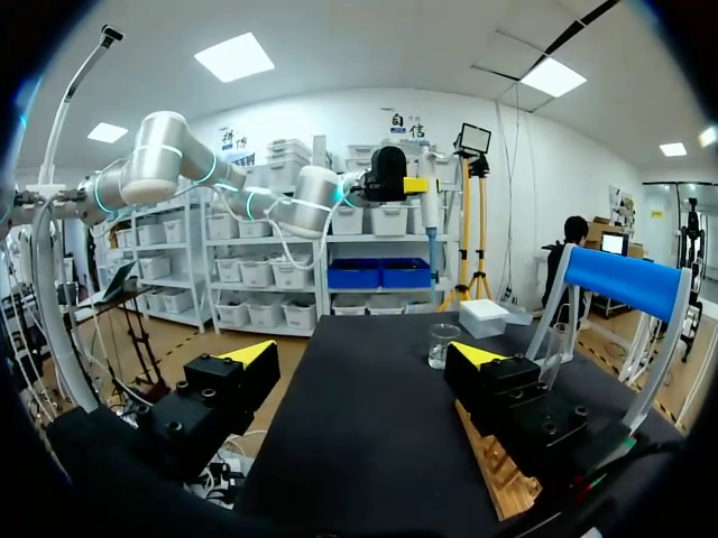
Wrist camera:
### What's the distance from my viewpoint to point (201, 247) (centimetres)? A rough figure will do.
Roughly 240 cm

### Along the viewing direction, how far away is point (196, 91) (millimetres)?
Roughly 1584 mm

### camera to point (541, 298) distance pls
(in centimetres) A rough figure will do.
Roughly 243 cm

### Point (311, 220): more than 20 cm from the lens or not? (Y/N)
Y

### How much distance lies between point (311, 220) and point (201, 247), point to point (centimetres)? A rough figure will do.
Roughly 266 cm

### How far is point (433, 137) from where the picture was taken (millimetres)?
Roughly 2208 mm

